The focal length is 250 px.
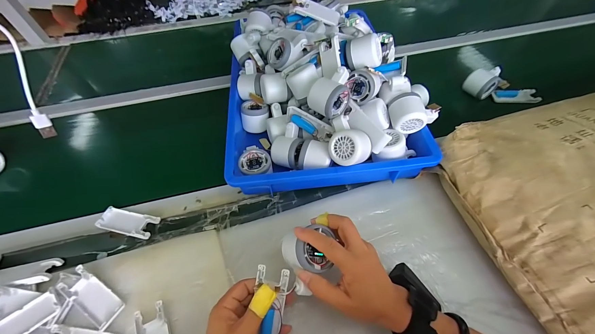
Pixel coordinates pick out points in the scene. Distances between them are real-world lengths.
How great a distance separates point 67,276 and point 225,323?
0.29 m

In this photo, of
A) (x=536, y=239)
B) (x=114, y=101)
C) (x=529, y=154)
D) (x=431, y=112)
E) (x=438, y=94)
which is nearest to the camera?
(x=536, y=239)

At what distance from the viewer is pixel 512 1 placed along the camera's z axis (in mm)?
1225

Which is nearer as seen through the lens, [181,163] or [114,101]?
[114,101]

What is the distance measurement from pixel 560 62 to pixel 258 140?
1431mm

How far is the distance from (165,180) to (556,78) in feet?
5.51

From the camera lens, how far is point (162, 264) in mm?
387

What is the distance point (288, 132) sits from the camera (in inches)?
18.51

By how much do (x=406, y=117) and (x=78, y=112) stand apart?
72.4 cm

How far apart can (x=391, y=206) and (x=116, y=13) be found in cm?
106.4

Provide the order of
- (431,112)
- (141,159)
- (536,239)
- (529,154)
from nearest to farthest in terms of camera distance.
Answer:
1. (536,239)
2. (529,154)
3. (431,112)
4. (141,159)

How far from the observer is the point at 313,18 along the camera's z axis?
0.56 metres

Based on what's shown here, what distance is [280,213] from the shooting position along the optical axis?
17.64 inches

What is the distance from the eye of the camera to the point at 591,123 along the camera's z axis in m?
0.39

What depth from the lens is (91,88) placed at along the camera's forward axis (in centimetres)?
84.0

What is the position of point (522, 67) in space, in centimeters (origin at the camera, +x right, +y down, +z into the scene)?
(119.0, -52.6, 132.8)

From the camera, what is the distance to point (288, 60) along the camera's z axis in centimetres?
48.3

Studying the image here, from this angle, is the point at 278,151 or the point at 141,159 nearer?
the point at 278,151

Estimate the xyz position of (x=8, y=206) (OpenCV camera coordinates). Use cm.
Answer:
(-58.7, 8.0, 51.0)

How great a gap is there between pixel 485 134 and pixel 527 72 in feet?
4.32

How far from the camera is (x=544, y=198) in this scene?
0.33 metres

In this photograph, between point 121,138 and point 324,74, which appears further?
point 121,138

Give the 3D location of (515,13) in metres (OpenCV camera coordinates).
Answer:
(1.079, -0.760, 1.242)
